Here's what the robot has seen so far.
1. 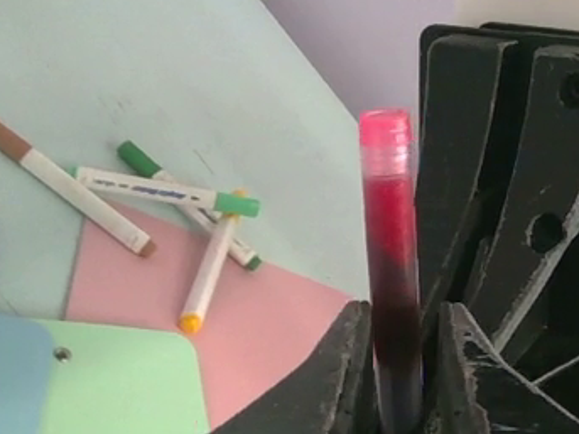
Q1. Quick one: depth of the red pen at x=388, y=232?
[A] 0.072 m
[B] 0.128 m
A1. B

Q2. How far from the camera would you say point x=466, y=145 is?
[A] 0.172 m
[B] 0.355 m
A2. A

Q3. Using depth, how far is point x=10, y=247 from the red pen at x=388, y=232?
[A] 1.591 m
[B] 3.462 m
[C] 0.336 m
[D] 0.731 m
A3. C

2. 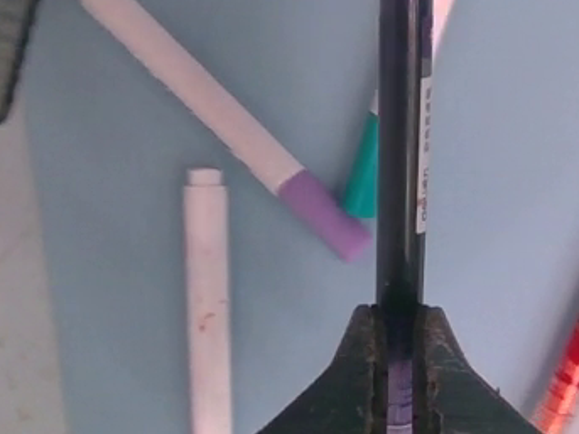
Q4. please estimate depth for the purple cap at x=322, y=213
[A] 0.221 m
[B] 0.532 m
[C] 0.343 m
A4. A

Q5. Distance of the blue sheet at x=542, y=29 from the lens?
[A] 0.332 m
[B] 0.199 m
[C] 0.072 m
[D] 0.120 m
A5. B

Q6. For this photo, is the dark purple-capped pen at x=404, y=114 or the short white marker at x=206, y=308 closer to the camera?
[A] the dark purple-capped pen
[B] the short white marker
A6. A

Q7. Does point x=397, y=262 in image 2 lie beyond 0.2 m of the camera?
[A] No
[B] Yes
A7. A

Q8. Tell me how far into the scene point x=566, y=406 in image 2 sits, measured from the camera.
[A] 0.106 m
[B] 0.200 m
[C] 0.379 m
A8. B

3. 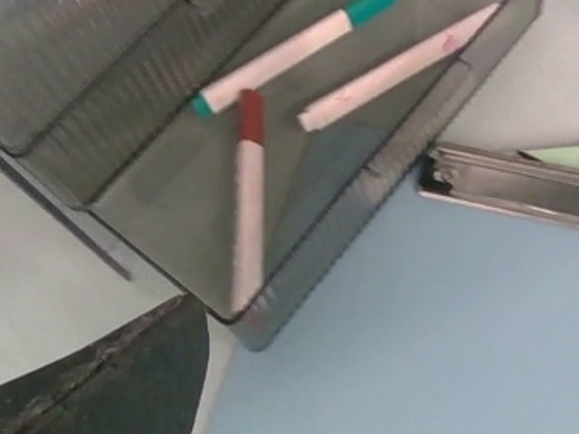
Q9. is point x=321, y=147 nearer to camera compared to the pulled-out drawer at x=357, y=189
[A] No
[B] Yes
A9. A

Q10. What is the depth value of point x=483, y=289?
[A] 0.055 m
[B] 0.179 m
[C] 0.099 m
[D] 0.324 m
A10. D

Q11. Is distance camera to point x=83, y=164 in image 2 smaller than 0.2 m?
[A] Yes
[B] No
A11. B

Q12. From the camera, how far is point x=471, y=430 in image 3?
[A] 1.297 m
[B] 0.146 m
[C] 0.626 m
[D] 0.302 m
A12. D

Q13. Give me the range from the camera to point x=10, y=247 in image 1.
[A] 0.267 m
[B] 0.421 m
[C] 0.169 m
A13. B

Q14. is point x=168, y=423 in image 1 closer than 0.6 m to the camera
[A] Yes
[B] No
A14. A

